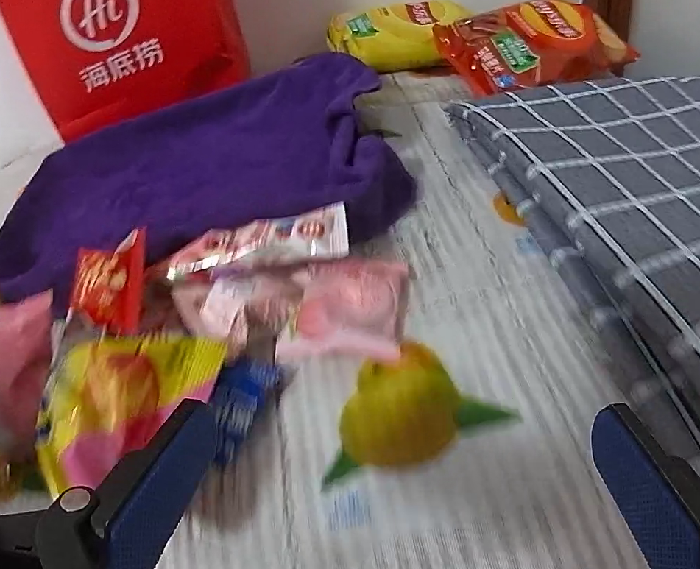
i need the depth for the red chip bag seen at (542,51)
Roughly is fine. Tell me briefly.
About 13 inches.

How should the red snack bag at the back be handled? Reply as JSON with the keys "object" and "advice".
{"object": "red snack bag", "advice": "Grip it lightly by an edge so the contents are not crushed and the bag does not burst."}

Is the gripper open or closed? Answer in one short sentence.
The gripper is open.

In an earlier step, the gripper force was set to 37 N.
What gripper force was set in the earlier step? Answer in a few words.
37 N

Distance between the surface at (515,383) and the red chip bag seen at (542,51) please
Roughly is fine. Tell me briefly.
~12 inches

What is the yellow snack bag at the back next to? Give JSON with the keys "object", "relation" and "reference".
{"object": "yellow snack bag", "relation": "next to", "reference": "red snack bag"}

